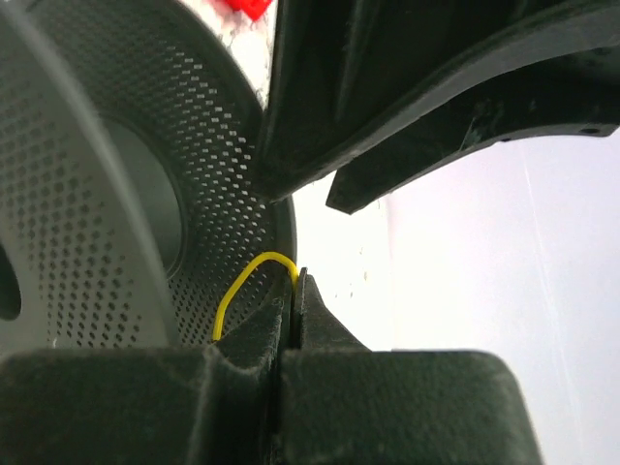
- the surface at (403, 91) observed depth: 4 in
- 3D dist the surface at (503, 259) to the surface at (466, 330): 5 in
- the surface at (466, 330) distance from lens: 22 in
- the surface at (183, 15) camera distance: 5 in
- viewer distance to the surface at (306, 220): 19 in
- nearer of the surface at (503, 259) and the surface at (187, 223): the surface at (187, 223)
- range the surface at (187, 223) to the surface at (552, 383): 21 in
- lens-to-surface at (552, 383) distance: 19 in
